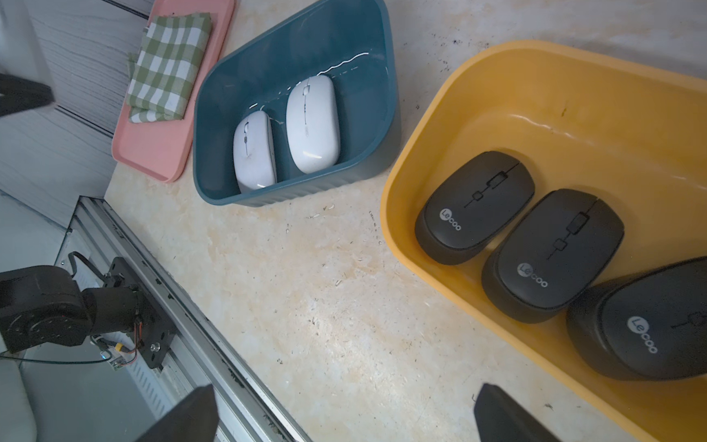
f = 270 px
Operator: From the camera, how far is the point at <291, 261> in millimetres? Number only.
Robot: 317
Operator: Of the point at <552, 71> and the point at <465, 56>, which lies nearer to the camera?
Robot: point at <552, 71>
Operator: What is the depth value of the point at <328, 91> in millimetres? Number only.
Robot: 294
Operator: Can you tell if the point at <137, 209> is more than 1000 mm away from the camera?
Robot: no
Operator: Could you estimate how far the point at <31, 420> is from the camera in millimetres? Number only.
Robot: 502
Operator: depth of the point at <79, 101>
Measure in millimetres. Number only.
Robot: 492
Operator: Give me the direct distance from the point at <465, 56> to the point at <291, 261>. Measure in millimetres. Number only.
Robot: 263
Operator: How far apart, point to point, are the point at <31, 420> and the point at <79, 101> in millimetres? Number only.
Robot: 573
